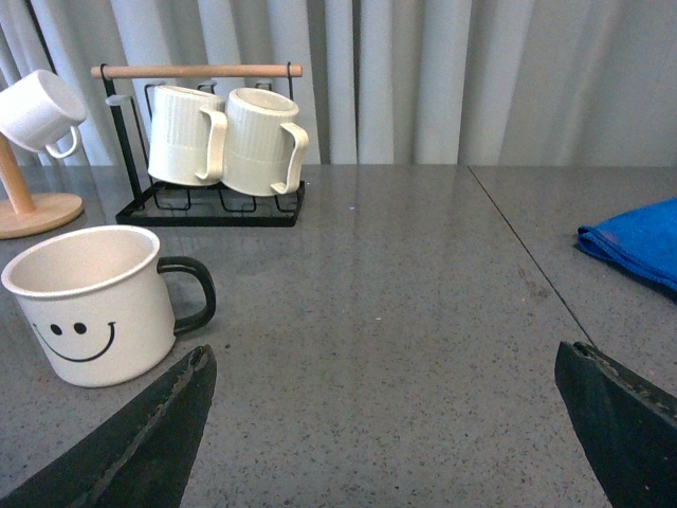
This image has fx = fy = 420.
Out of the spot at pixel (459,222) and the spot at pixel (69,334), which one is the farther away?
The spot at pixel (459,222).
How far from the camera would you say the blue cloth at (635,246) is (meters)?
0.417 m.
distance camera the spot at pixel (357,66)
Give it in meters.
0.675 m.
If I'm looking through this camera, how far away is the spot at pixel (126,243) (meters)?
0.320 m.
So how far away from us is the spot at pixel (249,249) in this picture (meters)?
0.468 m.
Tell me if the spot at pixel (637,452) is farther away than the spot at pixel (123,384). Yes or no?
No.
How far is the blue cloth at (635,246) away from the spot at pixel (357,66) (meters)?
0.476 m.
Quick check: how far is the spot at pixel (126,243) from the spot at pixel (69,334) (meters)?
0.085 m.
